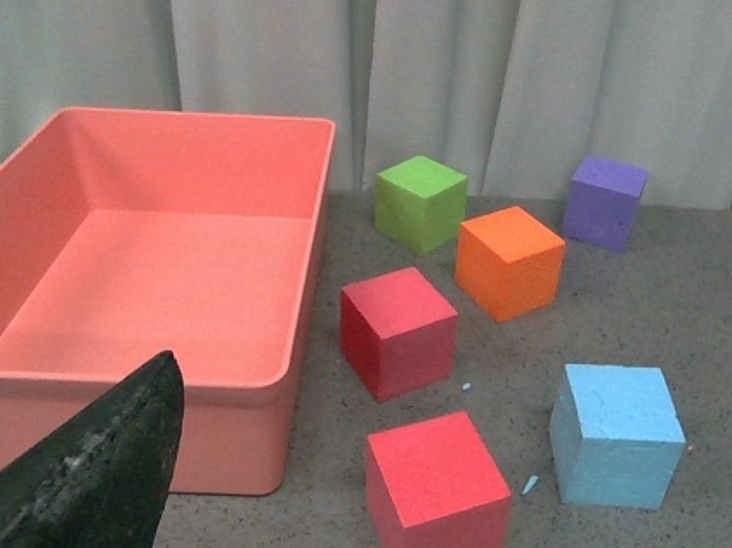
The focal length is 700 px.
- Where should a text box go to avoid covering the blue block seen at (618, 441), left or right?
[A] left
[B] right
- [A] left
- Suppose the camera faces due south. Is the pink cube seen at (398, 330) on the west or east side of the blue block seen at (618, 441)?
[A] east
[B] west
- [A] east
